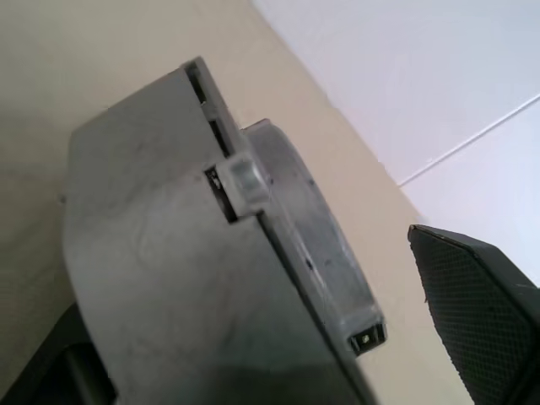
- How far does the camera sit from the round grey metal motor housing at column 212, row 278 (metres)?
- Around 0.058 metres.
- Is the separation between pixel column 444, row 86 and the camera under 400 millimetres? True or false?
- False.
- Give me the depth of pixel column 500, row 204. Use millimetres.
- Around 580 millimetres.
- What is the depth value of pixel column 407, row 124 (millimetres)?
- Around 558 millimetres.
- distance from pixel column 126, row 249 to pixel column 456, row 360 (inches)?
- Around 3.1 inches.
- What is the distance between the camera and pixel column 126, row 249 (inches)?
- Around 2.3 inches.
